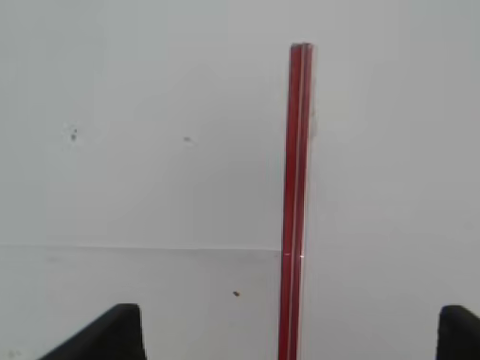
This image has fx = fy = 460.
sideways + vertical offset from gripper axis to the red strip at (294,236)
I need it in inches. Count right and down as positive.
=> [0.1, 0.9]
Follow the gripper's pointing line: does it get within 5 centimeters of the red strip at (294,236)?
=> Yes.
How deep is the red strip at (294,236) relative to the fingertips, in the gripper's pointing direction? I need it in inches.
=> 4.6
